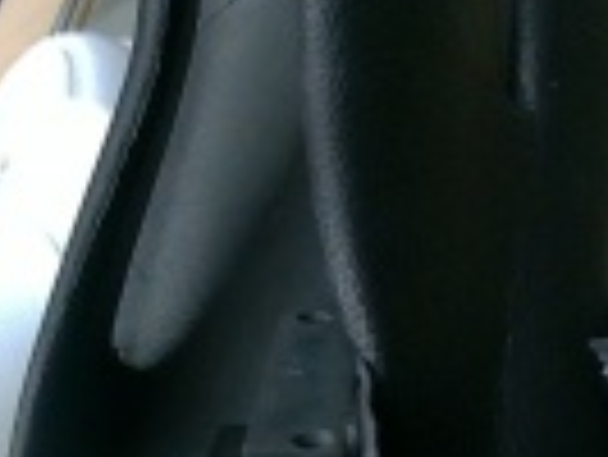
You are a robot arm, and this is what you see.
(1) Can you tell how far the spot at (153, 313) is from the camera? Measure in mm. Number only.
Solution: 166
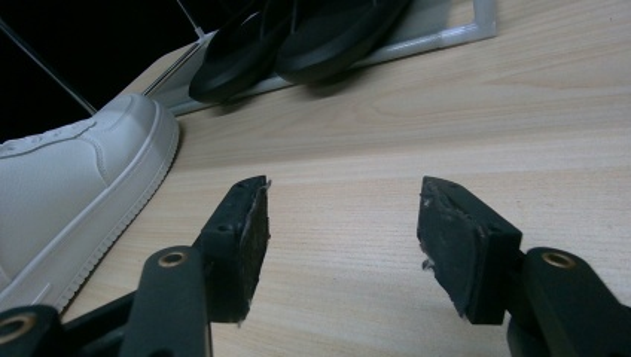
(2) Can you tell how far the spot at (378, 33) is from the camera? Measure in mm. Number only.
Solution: 237
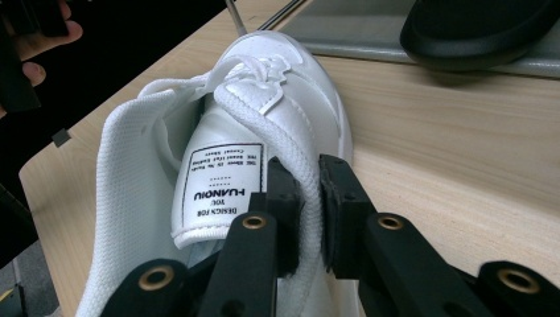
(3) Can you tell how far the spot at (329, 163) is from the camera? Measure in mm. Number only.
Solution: 101
